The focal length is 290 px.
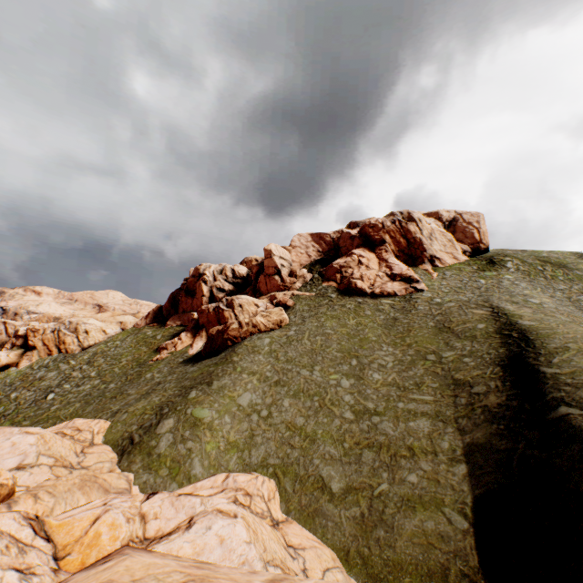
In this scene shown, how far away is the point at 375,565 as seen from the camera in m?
12.9

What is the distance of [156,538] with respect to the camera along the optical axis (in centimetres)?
1118

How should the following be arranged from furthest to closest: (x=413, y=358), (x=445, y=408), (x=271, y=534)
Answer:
1. (x=413, y=358)
2. (x=445, y=408)
3. (x=271, y=534)

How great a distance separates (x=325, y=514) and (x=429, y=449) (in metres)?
7.38

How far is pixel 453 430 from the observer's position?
18.9 metres

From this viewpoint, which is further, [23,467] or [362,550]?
[23,467]

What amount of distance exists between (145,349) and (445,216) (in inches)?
2298

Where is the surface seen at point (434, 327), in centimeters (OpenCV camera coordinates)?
(1580, 399, 3231)

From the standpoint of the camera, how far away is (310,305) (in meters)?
41.6

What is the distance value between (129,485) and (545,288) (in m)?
50.7

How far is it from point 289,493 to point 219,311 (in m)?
30.1

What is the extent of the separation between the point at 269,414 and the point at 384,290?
85.4 feet

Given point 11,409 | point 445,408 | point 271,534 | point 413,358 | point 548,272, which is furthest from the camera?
point 548,272

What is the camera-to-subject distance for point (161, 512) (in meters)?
12.2

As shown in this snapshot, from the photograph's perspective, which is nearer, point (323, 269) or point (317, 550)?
point (317, 550)

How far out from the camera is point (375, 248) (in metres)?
50.2

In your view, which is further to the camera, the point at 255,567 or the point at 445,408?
the point at 445,408

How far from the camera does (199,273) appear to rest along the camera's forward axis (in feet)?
184

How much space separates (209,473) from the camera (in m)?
19.0

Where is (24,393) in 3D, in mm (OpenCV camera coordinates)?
(-36229, 13763, 39500)

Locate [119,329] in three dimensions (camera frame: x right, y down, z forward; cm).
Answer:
(-3352, 738, 5691)

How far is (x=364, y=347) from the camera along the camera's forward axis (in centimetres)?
3091

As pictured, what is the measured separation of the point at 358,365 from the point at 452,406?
353 inches
